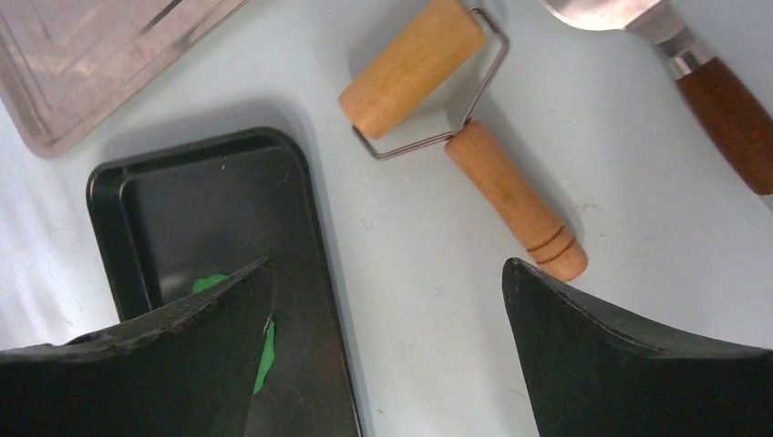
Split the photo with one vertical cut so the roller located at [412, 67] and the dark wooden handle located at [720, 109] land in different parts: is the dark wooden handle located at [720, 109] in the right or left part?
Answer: right
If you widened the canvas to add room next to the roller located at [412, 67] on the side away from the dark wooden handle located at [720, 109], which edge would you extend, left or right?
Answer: left
